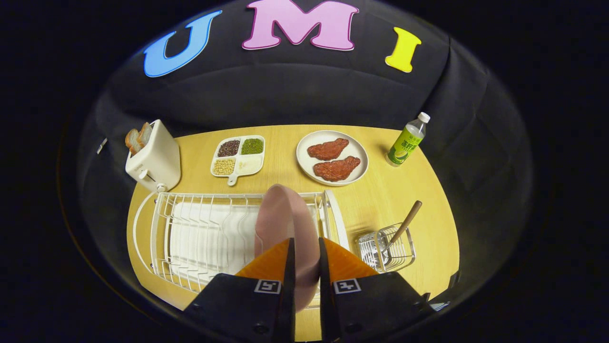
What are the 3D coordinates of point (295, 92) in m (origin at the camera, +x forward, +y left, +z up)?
(0.445, 0.042, 0.324)

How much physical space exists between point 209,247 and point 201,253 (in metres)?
0.030

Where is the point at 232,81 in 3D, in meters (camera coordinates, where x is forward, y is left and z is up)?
(0.351, 0.237, 0.345)

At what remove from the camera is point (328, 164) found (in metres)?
0.383

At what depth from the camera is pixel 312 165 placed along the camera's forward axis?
39.6cm

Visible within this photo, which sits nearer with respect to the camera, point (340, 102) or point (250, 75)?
point (250, 75)

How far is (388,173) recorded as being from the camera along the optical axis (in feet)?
1.327

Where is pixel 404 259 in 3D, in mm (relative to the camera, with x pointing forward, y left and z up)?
(267, -229, -224)

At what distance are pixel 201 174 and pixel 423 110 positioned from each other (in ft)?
3.369

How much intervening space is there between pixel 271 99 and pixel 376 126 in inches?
19.16

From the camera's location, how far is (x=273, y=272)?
8.2cm

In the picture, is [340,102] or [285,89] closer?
[285,89]

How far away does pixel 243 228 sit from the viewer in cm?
29.3

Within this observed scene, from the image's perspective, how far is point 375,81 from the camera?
0.430 metres

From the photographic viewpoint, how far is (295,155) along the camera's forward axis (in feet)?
1.372

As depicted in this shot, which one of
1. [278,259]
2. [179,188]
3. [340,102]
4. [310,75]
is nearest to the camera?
[278,259]

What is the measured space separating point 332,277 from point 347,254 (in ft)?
0.110

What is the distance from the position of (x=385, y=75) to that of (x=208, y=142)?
697mm

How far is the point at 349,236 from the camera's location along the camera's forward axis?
305 mm

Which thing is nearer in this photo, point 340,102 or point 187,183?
point 187,183

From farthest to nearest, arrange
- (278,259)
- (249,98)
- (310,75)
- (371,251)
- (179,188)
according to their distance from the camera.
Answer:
1. (249,98)
2. (310,75)
3. (179,188)
4. (371,251)
5. (278,259)

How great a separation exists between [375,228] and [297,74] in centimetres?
53.9

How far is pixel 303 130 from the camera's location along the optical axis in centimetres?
47.9
